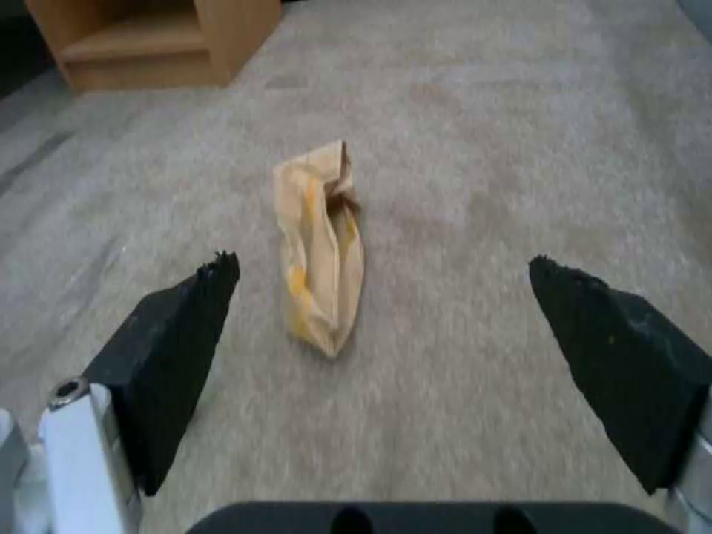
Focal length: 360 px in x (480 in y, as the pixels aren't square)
[request] If I'm looking through this camera, how far away is the brown paper at (320, 248) (cm)? Tell me briefly.
[reply] Somewhere near 32.5 centimeters.
[request] If I'm looking through this camera, how far away is the spot at (388, 90) (cm)? Tell me briefly.
[reply] Somewhere near 59.3 centimeters.
[request] If I'm looking through this camera, how far away is the spot at (601, 492) (cm)? Tell me briefly.
[reply] Somewhere near 22.4 centimeters.
[request] If I'm looking through this camera, how far away is the spot at (583, 42) (cm)? Tell me briefly.
[reply] Somewhere near 58.6 centimeters.
[request] If I'm looking through this camera, how far away is the spot at (250, 419) (cm)? Tell me briefly.
[reply] Somewhere near 29.1 centimeters.
